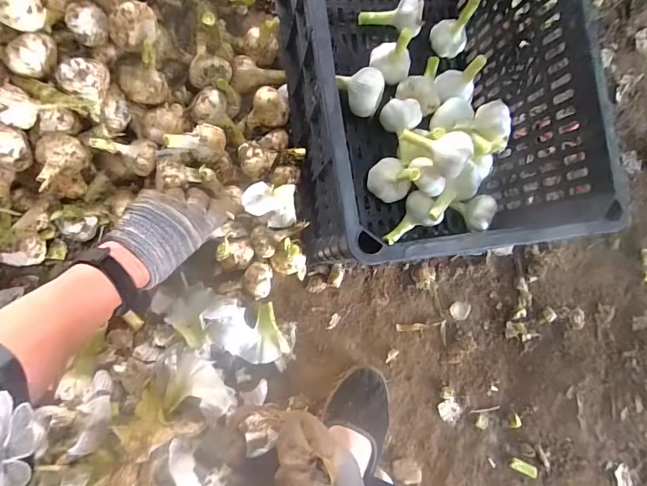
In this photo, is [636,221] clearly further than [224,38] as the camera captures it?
Yes

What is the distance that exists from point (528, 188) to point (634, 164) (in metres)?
0.308

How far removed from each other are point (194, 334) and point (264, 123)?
302 millimetres

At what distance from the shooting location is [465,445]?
23.59 inches

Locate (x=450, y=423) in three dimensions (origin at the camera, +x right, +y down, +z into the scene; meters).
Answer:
(0.184, 0.262, 0.596)

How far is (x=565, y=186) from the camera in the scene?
47.0cm

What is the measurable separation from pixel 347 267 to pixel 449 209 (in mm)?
175

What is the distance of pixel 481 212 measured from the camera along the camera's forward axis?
0.552 meters

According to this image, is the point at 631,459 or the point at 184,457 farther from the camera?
the point at 631,459

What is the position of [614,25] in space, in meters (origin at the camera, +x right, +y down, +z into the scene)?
(0.500, -0.376, 0.695)

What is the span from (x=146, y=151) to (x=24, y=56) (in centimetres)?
14.7

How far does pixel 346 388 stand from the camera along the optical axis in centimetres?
52.7

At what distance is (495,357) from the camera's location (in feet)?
2.037

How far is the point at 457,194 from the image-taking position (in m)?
0.549

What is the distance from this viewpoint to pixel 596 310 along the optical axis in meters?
0.655

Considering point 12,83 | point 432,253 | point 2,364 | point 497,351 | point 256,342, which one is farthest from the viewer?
point 497,351

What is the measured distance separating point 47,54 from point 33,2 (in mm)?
49

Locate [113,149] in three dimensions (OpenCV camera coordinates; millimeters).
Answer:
(-244, -108, 442)

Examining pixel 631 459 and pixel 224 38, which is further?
pixel 631 459

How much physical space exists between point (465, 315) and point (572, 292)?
0.186 m

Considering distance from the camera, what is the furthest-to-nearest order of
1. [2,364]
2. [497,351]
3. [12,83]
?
[497,351], [12,83], [2,364]

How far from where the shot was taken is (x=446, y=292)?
619mm

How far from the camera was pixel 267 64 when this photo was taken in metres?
0.573
